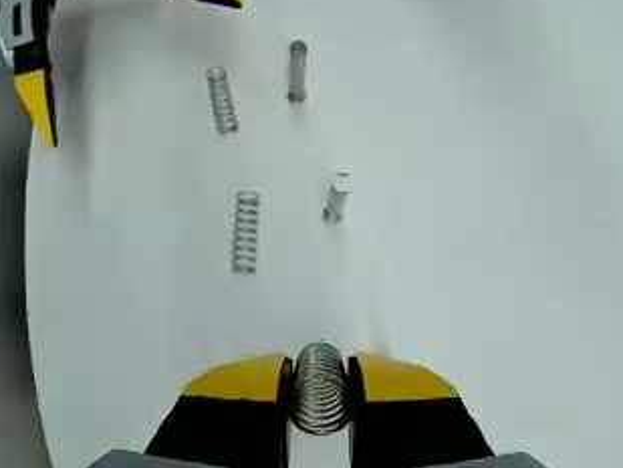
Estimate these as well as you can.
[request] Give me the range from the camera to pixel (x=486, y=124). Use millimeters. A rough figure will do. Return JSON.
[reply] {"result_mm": 312}
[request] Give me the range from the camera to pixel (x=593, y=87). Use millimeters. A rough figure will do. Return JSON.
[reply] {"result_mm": 333}
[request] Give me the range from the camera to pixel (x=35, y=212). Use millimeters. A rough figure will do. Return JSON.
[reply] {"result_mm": 271}
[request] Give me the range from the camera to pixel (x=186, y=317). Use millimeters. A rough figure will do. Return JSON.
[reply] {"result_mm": 263}
